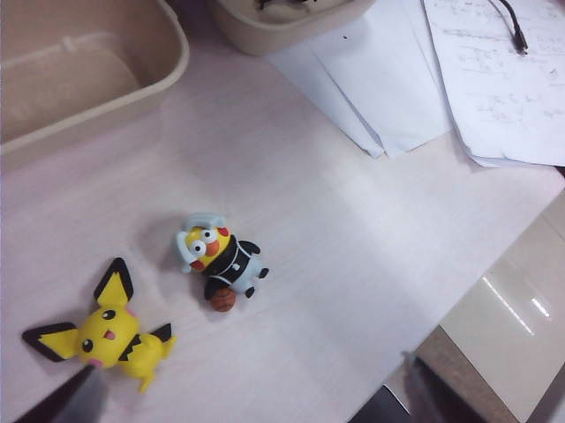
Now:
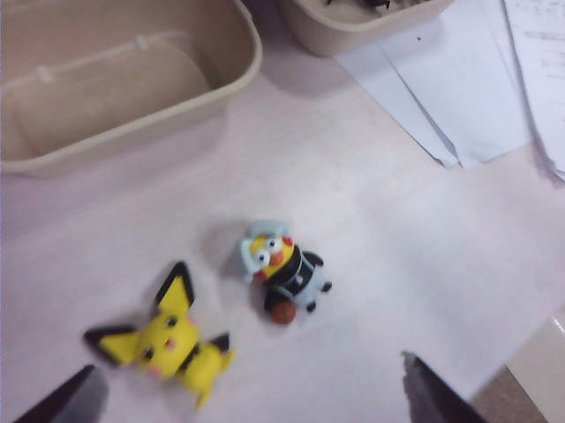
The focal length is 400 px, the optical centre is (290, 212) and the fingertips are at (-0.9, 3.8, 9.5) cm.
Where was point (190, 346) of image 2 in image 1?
[129, 336]
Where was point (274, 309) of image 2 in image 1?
[214, 297]
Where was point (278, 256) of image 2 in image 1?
[214, 246]
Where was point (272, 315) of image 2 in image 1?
[212, 303]
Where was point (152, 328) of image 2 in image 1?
[90, 322]
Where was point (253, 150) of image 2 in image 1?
[188, 146]
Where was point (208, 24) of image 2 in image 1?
[135, 25]
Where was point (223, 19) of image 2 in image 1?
[150, 20]
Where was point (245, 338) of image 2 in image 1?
[187, 327]
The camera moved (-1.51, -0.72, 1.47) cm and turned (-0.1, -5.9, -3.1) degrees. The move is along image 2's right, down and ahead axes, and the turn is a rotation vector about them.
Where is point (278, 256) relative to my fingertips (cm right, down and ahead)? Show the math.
Same point in image 1: (214, 246)
Lens distortion: small
With the camera's turn undone = (214, 246) rotated by (0.1, 5.9, 3.1) degrees = (254, 242)
Shift in x = 254 - 278 = -24 px
Pixels from centre = 254 - 290 = -36 px
Depth = (focal length × move right - pixels from centre × move ahead) / shift = (400 × (-1.51) - (-36) × 1.47) / (-24) = (-604 - (-52.92)) / (-24) = -551.08 / (-24) = 23.0 cm
Right of the camera = (x - centre x) × depth / focal length = (278 - 290) × 23.0 / 400 = -0.7 cm
Down from the camera = (y - centre y) × depth / focal length = (256 - 212) × 23.0 / 400 = 2.5 cm
From the fingertips = (right, down, depth) - fingertips = (-0.7, 2.5, 23.0) - (-0.9, 3.8, 9.5) = (0.2, -1.3, 13.5) cm
Would closing now pinch that exact spot? no
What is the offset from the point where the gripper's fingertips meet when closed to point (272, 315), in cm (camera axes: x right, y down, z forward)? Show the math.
Same point in image 1: (212, 303)
Lens distortion: small
With the camera's turn undone = (212, 303) rotated by (0.1, 5.9, 3.1) degrees = (249, 298)
Shift in x = 249 - 272 = -23 px
Pixels from centre = 249 - 290 = -41 px
Depth = (focal length × move right - pixels from centre × move ahead) / shift = (400 × (-1.51) - (-41) × 1.47) / (-23) = (-604 - (-60.27)) / (-23) = -543.73 / (-23) = 23.6 cm
Right of the camera = (x - centre x) × depth / focal length = (272 - 290) × 23.6 / 400 = -1.1 cm
Down from the camera = (y - centre y) × depth / focal length = (315 - 212) × 23.6 / 400 = 6.1 cm
From the fingertips = (right, down, depth) - fingertips = (-1.1, 6.1, 23.6) - (-0.9, 3.8, 9.5) = (-0.2, 2.3, 14.1) cm
Would closing now pinch that exact spot? no
